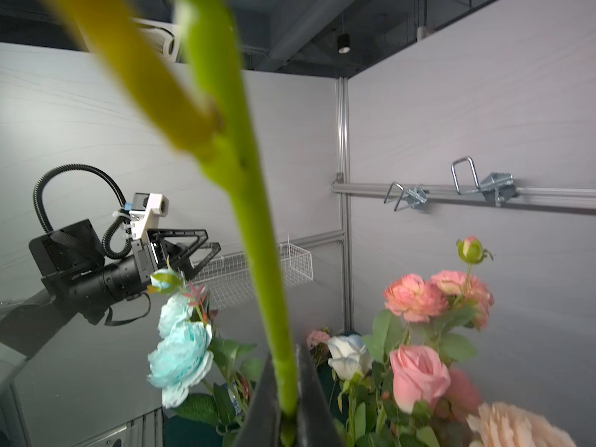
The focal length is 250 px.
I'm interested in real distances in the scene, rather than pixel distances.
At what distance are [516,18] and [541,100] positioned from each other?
0.172 m

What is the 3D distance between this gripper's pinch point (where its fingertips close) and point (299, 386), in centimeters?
2.3

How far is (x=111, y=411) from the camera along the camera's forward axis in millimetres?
686

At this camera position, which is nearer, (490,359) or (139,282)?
(139,282)

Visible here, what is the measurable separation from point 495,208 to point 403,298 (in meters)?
0.468

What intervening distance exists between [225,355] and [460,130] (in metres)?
0.722

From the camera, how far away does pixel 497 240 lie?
0.627m

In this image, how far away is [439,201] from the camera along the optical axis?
73.5 centimetres

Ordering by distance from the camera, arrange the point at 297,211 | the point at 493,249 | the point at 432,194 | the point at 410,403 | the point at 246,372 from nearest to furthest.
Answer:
1. the point at 410,403
2. the point at 246,372
3. the point at 493,249
4. the point at 432,194
5. the point at 297,211

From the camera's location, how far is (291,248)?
3.038 ft

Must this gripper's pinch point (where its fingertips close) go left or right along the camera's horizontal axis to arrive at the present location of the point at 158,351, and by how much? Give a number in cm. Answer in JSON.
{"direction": "left", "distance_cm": 14.5}

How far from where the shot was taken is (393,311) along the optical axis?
12.77 inches

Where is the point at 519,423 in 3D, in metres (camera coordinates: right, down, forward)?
(0.180, 0.154, 0.220)

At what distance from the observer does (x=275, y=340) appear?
66mm

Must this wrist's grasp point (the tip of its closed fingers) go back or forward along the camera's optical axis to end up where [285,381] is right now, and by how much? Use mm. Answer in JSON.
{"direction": "back", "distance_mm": 26}

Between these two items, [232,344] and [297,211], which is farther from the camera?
[297,211]

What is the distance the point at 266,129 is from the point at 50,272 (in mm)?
675

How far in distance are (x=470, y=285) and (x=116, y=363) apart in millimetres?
866

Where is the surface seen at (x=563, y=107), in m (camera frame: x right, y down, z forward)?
(0.500, -0.206, 0.502)

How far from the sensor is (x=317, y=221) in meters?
0.990

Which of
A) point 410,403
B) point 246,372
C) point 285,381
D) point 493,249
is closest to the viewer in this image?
point 285,381

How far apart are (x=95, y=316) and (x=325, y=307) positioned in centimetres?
82.4

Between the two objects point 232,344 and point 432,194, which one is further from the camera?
point 432,194

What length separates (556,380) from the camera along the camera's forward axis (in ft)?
1.856

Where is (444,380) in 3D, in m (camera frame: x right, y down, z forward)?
(0.141, 0.142, 0.255)

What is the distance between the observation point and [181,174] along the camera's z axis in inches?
28.35

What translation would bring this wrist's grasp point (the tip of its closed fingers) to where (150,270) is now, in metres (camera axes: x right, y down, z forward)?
(-0.215, 0.015, 0.264)
